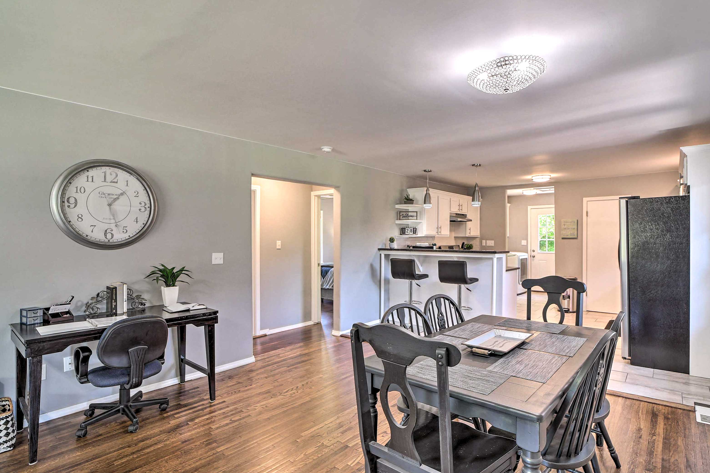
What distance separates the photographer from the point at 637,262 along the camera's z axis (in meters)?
3.81

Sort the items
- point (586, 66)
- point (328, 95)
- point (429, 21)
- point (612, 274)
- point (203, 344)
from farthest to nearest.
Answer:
point (612, 274) > point (203, 344) > point (328, 95) > point (586, 66) > point (429, 21)

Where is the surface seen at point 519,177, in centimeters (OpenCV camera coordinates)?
(286, -102, 663)

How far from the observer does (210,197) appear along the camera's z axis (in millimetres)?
3939

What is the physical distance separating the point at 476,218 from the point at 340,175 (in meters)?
3.96

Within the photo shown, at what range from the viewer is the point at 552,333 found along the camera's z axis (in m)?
2.38

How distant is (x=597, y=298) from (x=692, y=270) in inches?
127

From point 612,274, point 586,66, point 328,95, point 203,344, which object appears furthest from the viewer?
point 612,274

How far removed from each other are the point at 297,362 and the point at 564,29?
12.2 feet

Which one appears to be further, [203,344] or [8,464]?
[203,344]

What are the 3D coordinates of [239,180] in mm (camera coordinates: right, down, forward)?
(-1196, -577, 4165)

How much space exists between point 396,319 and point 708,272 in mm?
3042

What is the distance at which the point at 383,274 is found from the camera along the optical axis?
5.97 meters

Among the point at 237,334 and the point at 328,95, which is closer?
the point at 328,95

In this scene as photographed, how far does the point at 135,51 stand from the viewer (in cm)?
225

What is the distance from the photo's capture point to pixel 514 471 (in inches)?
78.0

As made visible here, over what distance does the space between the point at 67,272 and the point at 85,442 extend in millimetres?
1247

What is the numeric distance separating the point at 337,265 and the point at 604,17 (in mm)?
4062

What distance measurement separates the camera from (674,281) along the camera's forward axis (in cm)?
364

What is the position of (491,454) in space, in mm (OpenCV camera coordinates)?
(560, 893, 1541)

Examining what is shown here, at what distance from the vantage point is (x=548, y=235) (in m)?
9.27

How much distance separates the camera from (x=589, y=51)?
214 centimetres

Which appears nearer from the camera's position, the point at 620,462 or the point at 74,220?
the point at 620,462
